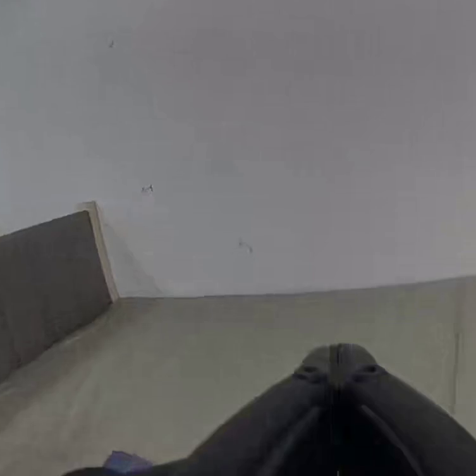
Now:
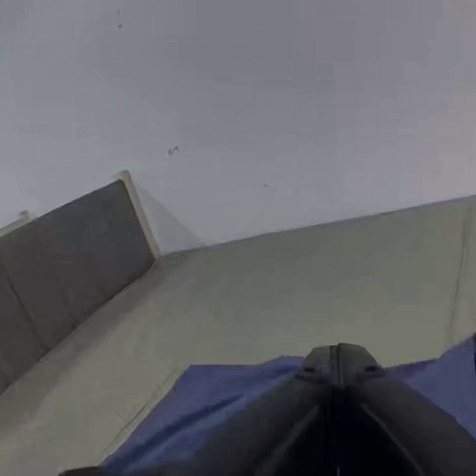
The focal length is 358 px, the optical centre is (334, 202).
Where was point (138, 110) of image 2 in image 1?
[116, 138]
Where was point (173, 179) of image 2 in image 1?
[143, 219]
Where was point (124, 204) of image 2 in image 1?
[87, 237]
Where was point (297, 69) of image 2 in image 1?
[294, 123]
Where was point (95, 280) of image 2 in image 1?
[46, 318]
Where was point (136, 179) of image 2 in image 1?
[103, 213]
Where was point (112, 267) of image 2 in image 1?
[65, 305]
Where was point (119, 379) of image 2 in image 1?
[63, 447]
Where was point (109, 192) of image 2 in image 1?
[72, 221]
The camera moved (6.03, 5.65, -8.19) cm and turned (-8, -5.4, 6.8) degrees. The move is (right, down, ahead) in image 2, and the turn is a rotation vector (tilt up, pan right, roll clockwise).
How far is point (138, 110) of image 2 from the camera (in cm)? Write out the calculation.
Same point in image 1: (116, 138)
Lens distortion: too large to triangulate
Estimated depth ≈ 122.0 cm
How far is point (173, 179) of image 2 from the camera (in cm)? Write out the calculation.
Same point in image 1: (143, 219)
Lens distortion: too large to triangulate
Estimated depth ≈ 128.6 cm
